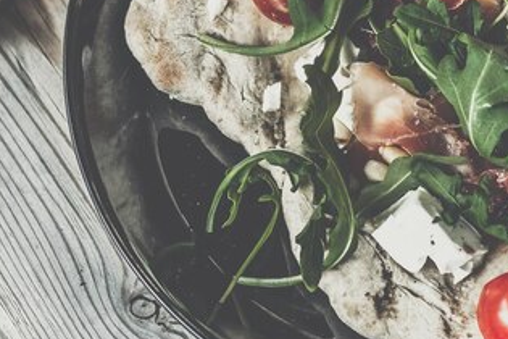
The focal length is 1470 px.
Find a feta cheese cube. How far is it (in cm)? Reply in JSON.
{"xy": [428, 238], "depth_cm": 49.5}
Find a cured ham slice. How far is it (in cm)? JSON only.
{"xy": [399, 117], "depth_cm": 50.6}
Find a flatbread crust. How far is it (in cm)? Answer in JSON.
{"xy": [237, 108], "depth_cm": 52.2}
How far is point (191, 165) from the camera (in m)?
0.53
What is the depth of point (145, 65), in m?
0.53
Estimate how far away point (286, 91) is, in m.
0.53
